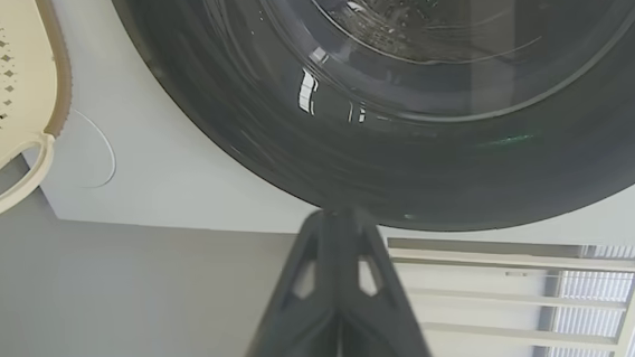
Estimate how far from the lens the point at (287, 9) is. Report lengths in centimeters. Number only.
42.3
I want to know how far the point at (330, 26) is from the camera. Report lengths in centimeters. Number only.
44.2
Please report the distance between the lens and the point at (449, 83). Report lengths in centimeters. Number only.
43.1
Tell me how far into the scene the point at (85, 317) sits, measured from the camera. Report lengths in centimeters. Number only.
71.5
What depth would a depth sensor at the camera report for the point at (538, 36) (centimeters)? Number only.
38.8
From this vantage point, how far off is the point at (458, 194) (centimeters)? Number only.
43.5
